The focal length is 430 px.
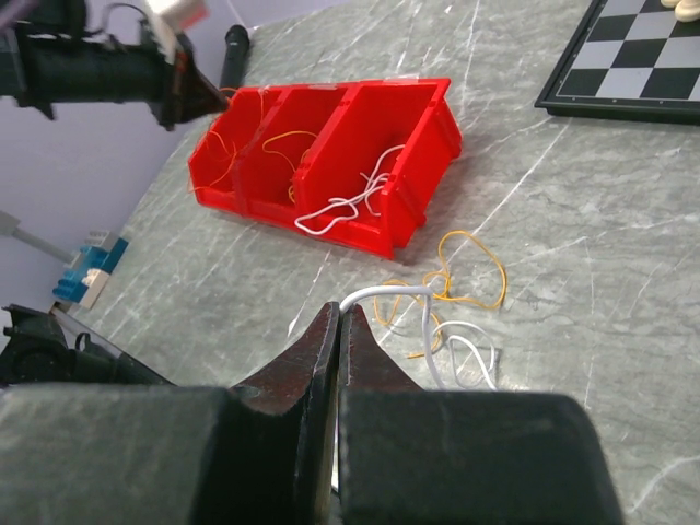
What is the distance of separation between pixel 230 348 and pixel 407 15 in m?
0.554

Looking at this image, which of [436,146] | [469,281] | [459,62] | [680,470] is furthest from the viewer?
[459,62]

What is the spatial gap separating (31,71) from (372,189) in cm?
33.8

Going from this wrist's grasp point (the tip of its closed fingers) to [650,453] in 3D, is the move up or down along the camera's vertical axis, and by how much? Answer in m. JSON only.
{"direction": "down", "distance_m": 0.103}

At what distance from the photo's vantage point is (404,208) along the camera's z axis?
40.9cm

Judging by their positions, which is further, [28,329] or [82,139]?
[82,139]

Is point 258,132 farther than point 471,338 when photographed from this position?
Yes

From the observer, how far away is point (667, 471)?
10.23 inches

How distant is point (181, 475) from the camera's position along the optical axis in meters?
0.030

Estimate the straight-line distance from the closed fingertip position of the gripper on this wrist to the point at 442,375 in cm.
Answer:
23.5

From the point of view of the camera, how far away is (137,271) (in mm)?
689

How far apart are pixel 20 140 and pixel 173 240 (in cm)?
30.0

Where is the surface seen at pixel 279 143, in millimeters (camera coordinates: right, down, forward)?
(-104, -153, 560)

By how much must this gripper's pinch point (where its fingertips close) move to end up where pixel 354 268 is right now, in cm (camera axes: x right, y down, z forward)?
(0.1, -1.0, 31.3)

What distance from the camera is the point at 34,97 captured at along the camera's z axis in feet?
1.263

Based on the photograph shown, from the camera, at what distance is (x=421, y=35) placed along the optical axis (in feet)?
2.019

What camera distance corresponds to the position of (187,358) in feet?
1.727

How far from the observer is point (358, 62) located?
66.3 cm

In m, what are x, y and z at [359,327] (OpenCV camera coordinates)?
(0.000, 0.018, 0.117)

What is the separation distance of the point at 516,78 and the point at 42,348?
0.611m

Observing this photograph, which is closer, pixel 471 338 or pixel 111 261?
pixel 471 338

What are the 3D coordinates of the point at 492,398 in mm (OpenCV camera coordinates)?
(10, 11, 33)

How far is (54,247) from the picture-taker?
2.328ft

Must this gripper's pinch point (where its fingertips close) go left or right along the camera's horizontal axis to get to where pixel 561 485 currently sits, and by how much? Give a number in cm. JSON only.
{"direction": "right", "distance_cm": 1.9}

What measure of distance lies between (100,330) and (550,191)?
65.8 centimetres

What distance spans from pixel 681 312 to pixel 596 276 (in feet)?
0.197

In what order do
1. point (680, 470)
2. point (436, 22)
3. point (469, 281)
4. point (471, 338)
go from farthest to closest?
point (436, 22), point (469, 281), point (471, 338), point (680, 470)
